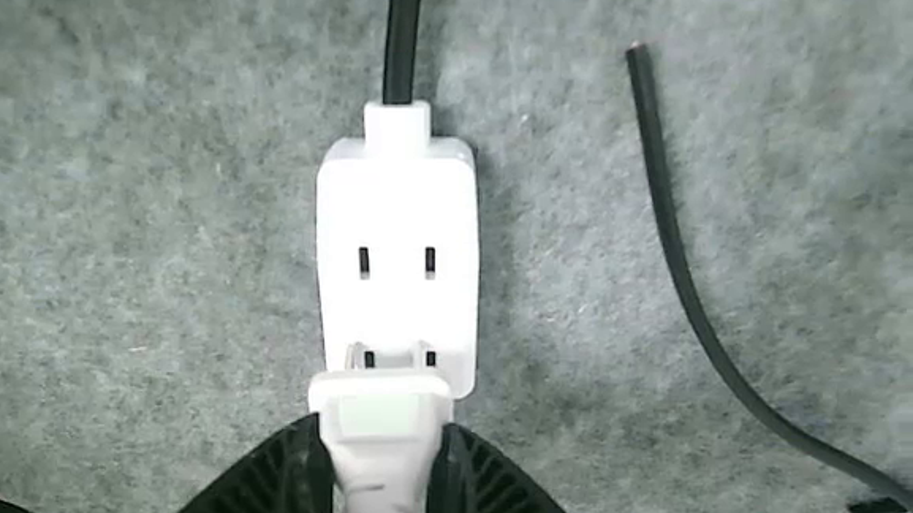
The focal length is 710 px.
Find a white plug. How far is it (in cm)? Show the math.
Location: (396, 189)
Edges: (317, 250), (478, 250)
Size in pixels = 478 - 317 = 161 px
Physical size ≈ 2.9 cm
Depth = focal length · physical size / size in pixels = 710 · 2.9 / 161 = 12.8 cm
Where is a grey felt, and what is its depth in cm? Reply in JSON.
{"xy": [121, 117], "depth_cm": 13.9}
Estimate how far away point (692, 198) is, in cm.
13.8
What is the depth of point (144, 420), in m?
0.176
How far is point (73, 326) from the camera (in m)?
0.164
